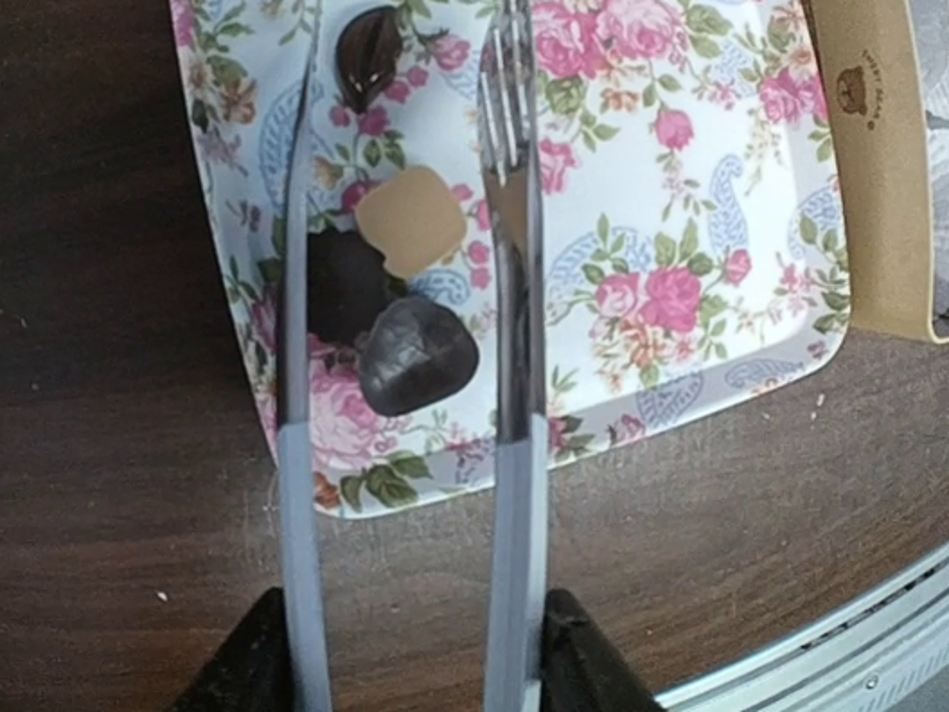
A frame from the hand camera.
1. For a straight-on approach to the floral tray at 700,274, what lateral and vertical repositioning does the gripper need first (cm)?
right: 9.7; up: 1.7
2. How far should the end effector advance along its axis to be level with the floral tray at 700,274 (cm)? Number only.
11.7
3. does the gripper need to shift left to line up with the tan box at 858,0
Return a boolean.
False
4. Along the approach axis only, how far from the fingertips to the tan box at 858,0 (cm)? Number only.
13.8
